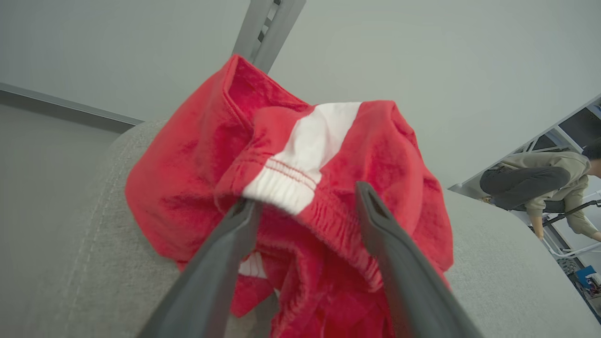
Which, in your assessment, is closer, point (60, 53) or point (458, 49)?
point (60, 53)

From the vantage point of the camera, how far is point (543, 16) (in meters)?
0.457

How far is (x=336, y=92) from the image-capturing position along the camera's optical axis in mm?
551

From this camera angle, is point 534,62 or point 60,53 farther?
point 534,62

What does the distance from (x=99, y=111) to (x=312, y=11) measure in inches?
19.77

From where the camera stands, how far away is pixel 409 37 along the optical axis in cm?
46.9

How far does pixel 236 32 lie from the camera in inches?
16.62

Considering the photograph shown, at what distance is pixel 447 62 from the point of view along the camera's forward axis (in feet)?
1.714

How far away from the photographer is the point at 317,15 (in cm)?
42.1

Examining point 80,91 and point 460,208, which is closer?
point 460,208

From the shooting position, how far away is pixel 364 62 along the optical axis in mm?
501

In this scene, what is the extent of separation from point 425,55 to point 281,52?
1.059 feet

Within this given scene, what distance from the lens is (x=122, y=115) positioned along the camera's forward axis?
511 mm

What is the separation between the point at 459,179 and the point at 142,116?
43.23 inches

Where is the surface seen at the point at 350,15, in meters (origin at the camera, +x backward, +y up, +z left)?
(-0.426, 0.325, -0.093)

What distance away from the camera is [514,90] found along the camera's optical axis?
0.607 meters

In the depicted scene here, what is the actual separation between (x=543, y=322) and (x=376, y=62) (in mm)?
529

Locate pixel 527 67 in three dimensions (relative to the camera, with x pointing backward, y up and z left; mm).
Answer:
(-556, 306, -587)

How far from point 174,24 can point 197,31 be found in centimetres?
3.8

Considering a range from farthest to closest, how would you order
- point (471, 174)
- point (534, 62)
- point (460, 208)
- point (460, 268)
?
point (471, 174) → point (534, 62) → point (460, 208) → point (460, 268)

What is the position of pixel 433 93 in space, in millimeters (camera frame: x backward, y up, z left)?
(-584, 242, -343)

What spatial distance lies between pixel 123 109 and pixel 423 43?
0.676 meters

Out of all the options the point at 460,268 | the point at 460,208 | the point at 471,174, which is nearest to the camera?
the point at 460,268
